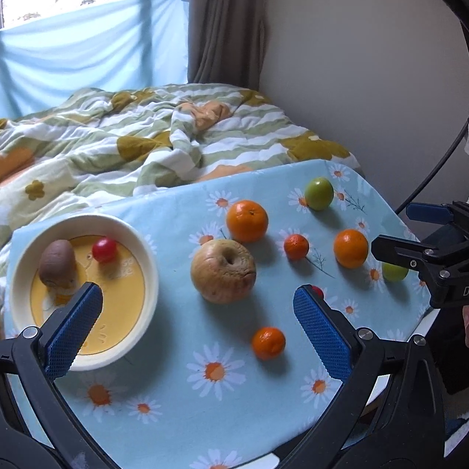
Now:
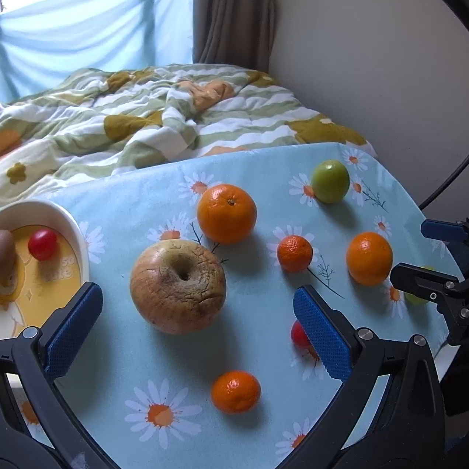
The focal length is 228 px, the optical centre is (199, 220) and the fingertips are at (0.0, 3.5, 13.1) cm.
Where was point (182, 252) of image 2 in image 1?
[228, 246]
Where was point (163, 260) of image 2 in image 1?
[218, 251]
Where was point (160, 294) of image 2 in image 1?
[219, 272]
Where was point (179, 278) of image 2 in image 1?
[228, 263]
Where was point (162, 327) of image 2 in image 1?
[219, 296]
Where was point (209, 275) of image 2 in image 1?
[246, 260]
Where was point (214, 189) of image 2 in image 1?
[238, 204]
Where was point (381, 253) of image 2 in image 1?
[359, 242]
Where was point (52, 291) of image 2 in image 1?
[116, 287]
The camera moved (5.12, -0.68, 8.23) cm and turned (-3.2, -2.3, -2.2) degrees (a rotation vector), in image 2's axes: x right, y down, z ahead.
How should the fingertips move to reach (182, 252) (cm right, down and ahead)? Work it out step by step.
Same point in image 1: (228, 246)
Lens distortion: small
With the camera's turn undone = (228, 246) rotated by (3.2, 2.3, 2.2) degrees = (236, 235)
Shift in x = 236 − 182 = 54 px
Pixels from centre = 236 − 199 = 37 px
Depth = (focal length × move right − pixels from centre × move ahead) / shift = (228 × 5.12 − 37 × 8.23) / 54 = (1167.36 − 304.51) / 54 = 862.85 / 54 = 16.0 cm
Right of the camera = (x − centre x) × depth / focal length = (182 − 199) × 16.0 / 228 = -1.2 cm
Down from the camera = (y − centre y) × depth / focal length = (252 − 220) × 16.0 / 228 = 2.2 cm
Offset = (right, down, depth) − fingertips = (-1.2, 2.2, 16.0) − (0.0, 3.5, 13.1) = (-1.2, -1.3, 2.9) cm
Is that point where the fingertips would close? no
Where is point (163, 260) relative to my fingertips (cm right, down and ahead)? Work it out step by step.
Same point in image 1: (218, 251)
Lens distortion: small
With the camera's turn undone = (218, 251) rotated by (3.2, 2.3, 2.2) degrees = (226, 239)
Shift in x = 226 − 163 = 63 px
Pixels from centre = 226 − 199 = 27 px
Depth = (focal length × move right − pixels from centre × move ahead) / shift = (228 × 5.12 − 27 × 8.23) / 63 = (1167.36 − 222.21) / 63 = 945.15 / 63 = 15.0 cm
Right of the camera = (x − centre x) × depth / focal length = (163 − 199) × 15.0 / 228 = -2.4 cm
Down from the camera = (y − centre y) × depth / focal length = (260 − 220) × 15.0 / 228 = 2.6 cm
Offset = (right, down, depth) − fingertips = (-2.4, 2.6, 15.0) − (0.0, 3.5, 13.1) = (-2.4, -0.9, 1.9) cm
Is that point where the fingertips would close? no
